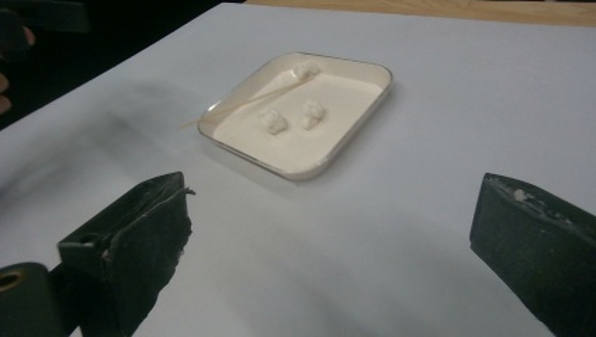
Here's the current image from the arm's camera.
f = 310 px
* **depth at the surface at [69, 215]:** 0.28 metres
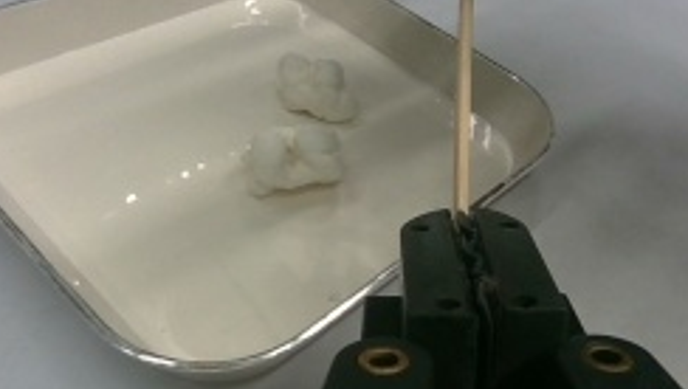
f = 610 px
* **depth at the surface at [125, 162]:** 0.19 metres
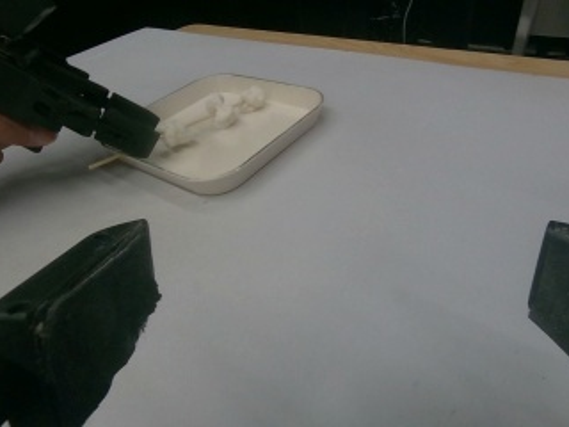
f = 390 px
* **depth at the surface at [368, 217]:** 0.23 metres
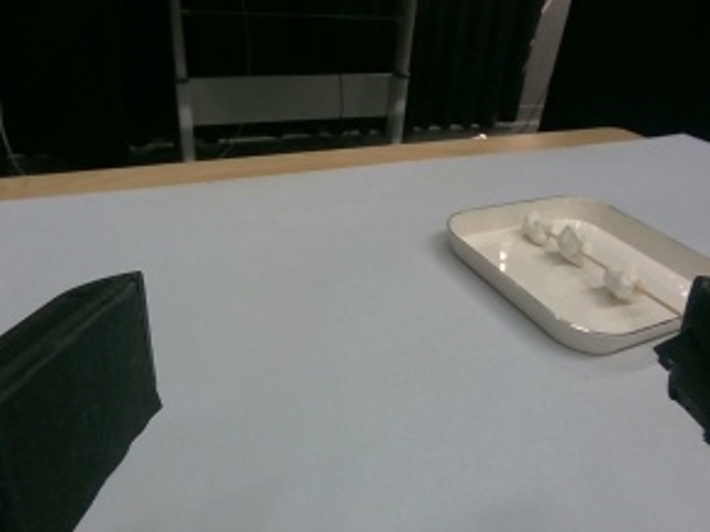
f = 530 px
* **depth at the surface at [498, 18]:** 2.31 metres
